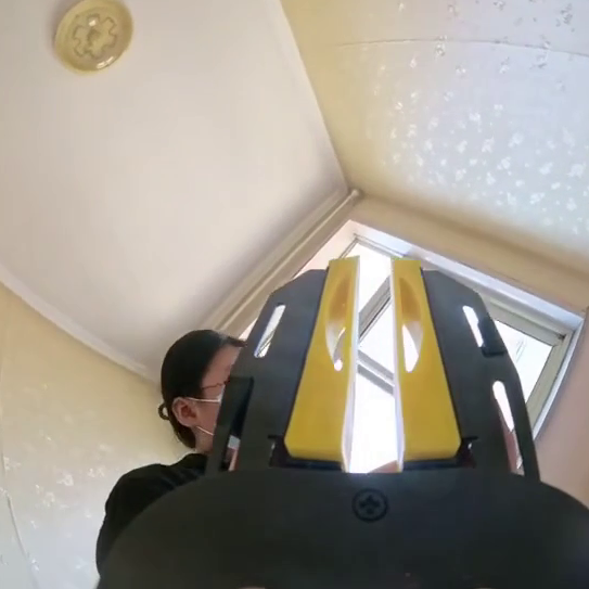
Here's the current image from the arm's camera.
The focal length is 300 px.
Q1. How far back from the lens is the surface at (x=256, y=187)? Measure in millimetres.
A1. I'd estimate 2085 millimetres.

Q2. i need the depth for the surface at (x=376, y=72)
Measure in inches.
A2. About 54.8 inches.

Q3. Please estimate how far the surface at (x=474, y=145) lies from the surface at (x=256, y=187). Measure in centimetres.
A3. About 145.9 centimetres, straight-line.

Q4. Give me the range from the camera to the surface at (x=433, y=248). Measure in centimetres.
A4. About 194.9 centimetres from the camera.

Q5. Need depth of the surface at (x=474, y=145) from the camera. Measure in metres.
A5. The camera is 1.325 metres from the surface at (x=474, y=145).

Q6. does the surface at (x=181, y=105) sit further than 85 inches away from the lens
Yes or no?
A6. no

